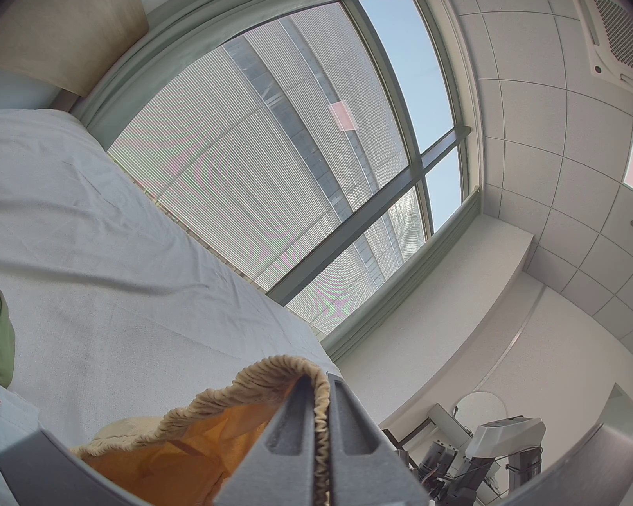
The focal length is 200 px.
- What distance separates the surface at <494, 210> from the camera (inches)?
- I'd estimate 80.6 inches.
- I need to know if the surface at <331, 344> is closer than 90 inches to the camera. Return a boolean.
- True
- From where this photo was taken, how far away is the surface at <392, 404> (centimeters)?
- About 146.3 centimeters from the camera.
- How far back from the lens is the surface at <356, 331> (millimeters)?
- It's about 1851 millimeters away.
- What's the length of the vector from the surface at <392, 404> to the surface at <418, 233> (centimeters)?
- About 171.6 centimeters apart.
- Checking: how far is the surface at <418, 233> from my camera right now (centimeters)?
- The surface at <418, 233> sits about 201.8 centimeters away.
